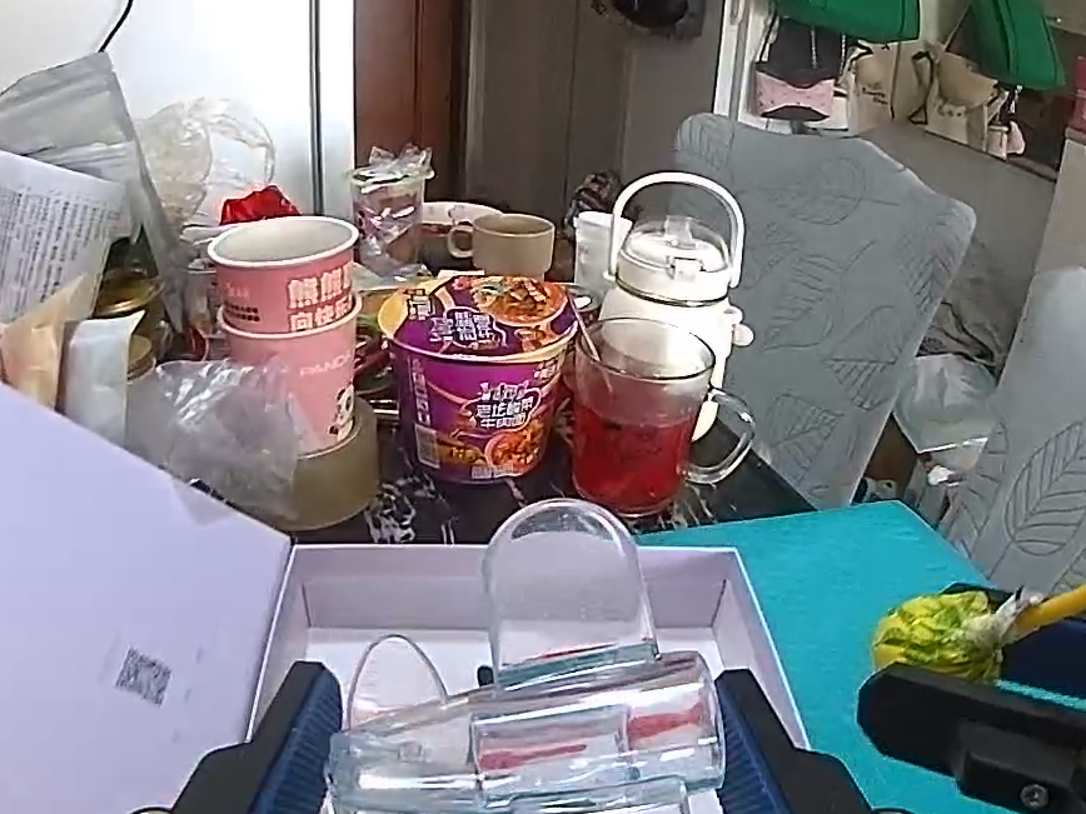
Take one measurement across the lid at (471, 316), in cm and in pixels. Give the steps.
Physical size ≈ 13.0 cm
Endpoints: (379, 316), (576, 316)
Size in the image = 576 - 379 = 197 px
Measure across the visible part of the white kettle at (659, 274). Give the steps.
Physical size ≈ 9.0 cm
Endpoints: (609, 268), (736, 284)
Size in the image = √((736 - 609)² + (284 - 268)²) = 128 px
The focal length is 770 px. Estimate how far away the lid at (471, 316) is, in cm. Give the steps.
Depth = focal length · physical size / size in the image = 770 · 13.0 / 197 = 50.8 cm
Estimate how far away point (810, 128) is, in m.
1.737
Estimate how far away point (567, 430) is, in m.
0.591
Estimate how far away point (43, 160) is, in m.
0.408
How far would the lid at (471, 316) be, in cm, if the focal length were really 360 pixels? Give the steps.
Depth = focal length · physical size / size in the image = 360 · 13.0 / 197 = 23.8 cm
